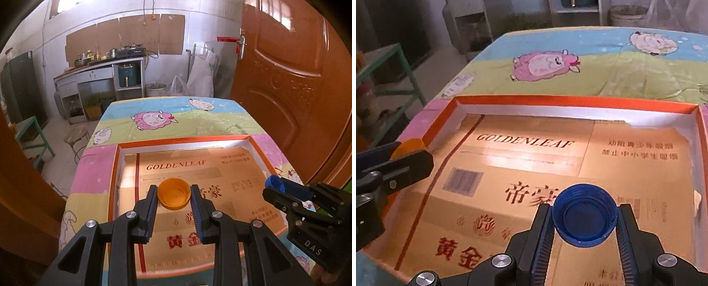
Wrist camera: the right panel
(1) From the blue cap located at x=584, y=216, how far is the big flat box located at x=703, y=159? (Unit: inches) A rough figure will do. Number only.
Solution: 6
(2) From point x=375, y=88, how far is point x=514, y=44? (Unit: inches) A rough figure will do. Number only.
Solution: 92
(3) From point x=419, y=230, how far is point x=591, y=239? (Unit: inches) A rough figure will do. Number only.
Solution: 8
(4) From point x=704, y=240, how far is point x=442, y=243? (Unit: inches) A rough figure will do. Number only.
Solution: 9
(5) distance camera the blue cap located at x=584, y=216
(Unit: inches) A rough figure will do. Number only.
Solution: 5
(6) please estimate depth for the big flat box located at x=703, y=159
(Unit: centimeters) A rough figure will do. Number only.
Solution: 18
